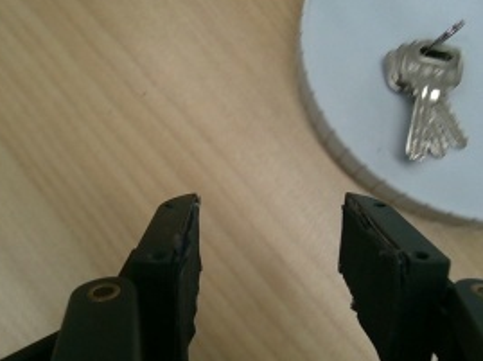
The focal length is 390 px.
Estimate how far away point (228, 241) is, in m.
0.175
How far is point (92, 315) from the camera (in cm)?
6.3
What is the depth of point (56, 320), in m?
0.171
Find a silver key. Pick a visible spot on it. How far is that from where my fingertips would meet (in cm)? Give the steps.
Where the fingertips would meet: at (269, 225), depth ≈ 11.2 cm
Silver key: at (424, 70), depth ≈ 17.0 cm
Ahead = object depth - fingertip depth = 17.0 - 11.2 = 5.8 cm
Right of the fingertips ≈ 7.3 cm
Down from the fingertips ≈ -6.4 cm
Distance = sqrt(ahead^2 + right^2 + down^2) = sqrt(5.8^2 + 7.3^2 + (-6.4)^2) = 11.3 cm
